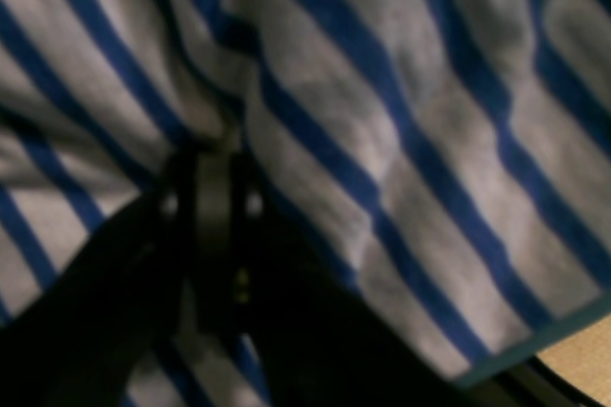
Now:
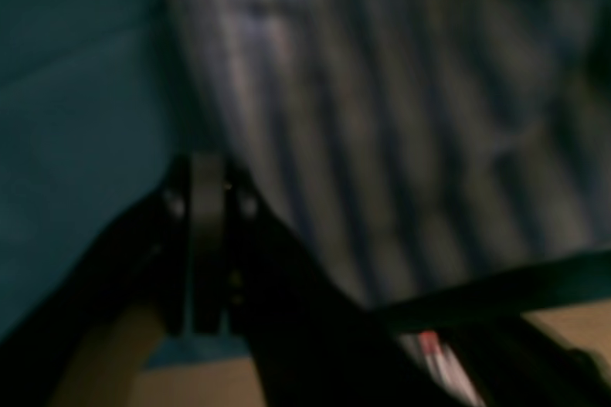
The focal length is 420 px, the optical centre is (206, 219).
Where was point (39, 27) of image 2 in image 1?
out of view
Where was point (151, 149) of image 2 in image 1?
out of view
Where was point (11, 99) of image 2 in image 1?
out of view
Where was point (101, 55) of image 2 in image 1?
out of view
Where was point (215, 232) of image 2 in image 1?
on the gripper
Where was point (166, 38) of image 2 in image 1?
out of view
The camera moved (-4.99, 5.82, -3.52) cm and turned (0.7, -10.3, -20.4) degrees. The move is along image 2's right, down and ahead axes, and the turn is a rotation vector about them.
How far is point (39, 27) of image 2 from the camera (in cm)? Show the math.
Same point in image 1: out of view, so can't triangulate
Depth by eye: about 22.2 cm
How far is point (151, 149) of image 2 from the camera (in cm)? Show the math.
Same point in image 1: out of view, so can't triangulate
Depth by eye: about 20.7 cm
